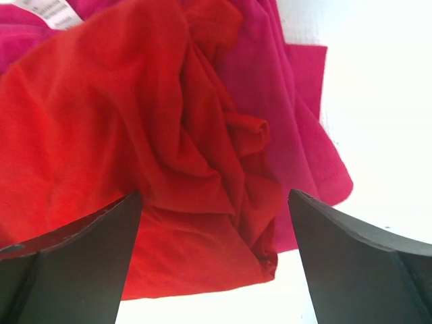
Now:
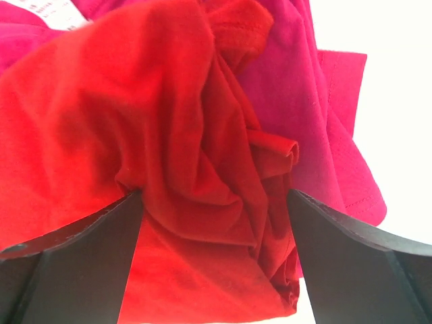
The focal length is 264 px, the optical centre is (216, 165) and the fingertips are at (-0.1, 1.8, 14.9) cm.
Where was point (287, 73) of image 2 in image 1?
[257, 63]
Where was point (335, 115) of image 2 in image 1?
[303, 100]
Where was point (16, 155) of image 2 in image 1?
[21, 141]
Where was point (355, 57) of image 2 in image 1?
[317, 49]
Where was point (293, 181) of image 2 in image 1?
[268, 159]
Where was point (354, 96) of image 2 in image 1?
[318, 84]
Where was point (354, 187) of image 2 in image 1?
[322, 165]
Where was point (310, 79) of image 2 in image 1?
[277, 68]
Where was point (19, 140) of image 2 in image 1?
[23, 126]
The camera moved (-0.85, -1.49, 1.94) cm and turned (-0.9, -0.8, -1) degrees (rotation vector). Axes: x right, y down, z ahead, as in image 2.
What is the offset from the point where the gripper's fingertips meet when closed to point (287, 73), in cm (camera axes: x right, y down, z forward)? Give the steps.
Same point in image 1: (257, 63)
Lens distortion: small
Corrected for the turn = (257, 63) rotated by (0.9, 0.8, 1) degrees = (263, 59)
Parallax in x = 263 - 287 = -24 px
Pixels from centre = 263 - 216 = 47 px
Depth = (focal length * move right - pixels from centre * move ahead) / parallax = (264 * (-0.85) - 47 * 1.94) / (-24) = (-224.4 - 91.18) / (-24) = -315.58 / (-24) = 13.1 cm
Right of the camera = (x - centre x) * depth / focal length = (287 - 216) * 13.1 / 264 = 3.5 cm
Down from the camera = (y - centre y) * depth / focal length = (73 - 165) * 13.1 / 264 = -4.6 cm
Offset = (right, down, depth) - fingertips = (3.5, -4.6, 13.1) - (-0.1, 1.8, 14.9) = (3.6, -6.4, -1.8) cm
If I closed now, would that point be between the fingertips? no
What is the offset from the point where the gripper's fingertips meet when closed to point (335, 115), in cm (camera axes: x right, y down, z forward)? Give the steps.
Same point in image 1: (303, 100)
Lens distortion: small
Corrected for the turn = (303, 100) rotated by (0.9, 0.8, 1) degrees = (309, 97)
Parallax in x = 309 - 335 = -26 px
Pixels from centre = 309 - 216 = 93 px
Depth = (focal length * move right - pixels from centre * move ahead) / parallax = (264 * (-0.85) - 93 * 1.94) / (-26) = (-224.4 - 180.42) / (-26) = -404.82 / (-26) = 15.6 cm
Right of the camera = (x - centre x) * depth / focal length = (335 - 216) * 15.6 / 264 = 7.0 cm
Down from the camera = (y - centre y) * depth / focal length = (115 - 165) * 15.6 / 264 = -3.0 cm
Offset = (right, down, depth) - fingertips = (7.0, -3.0, 15.6) - (-0.1, 1.8, 14.9) = (7.1, -4.8, 0.7) cm
If I closed now, would that point be between the fingertips? no
